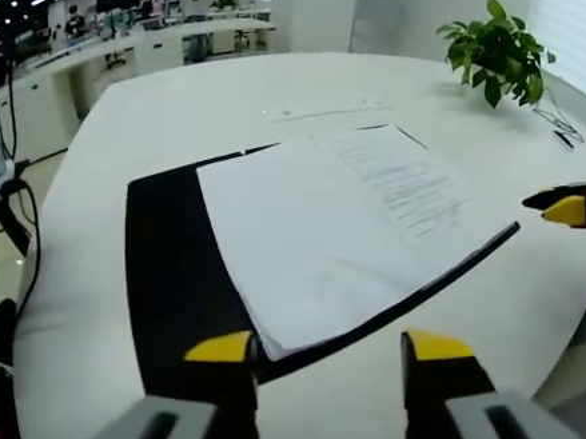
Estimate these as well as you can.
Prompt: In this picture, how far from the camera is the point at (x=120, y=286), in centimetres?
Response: ~25 cm.

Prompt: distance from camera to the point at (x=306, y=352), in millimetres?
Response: ~215 mm.

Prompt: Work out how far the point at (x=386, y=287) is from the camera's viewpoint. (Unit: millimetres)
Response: ~250 mm.

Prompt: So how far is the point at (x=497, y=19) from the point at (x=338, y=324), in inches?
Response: ~38 in.

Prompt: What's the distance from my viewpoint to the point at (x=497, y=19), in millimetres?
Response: ~522 mm.

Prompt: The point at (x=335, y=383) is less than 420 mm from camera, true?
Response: Yes.

